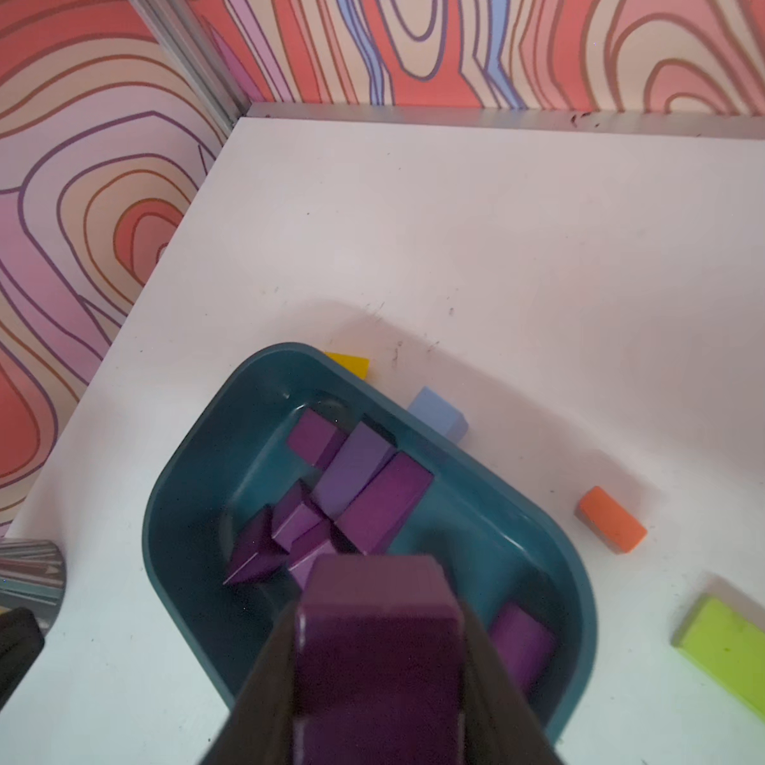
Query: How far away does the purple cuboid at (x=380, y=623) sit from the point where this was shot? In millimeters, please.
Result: 72
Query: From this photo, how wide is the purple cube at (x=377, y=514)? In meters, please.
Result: 0.032
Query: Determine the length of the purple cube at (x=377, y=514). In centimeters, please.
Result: 6.2
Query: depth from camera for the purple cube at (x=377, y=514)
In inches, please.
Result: 10.6
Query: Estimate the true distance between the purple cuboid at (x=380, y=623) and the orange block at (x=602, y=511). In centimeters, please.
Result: 18.9
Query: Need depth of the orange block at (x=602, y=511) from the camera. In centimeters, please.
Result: 21.9
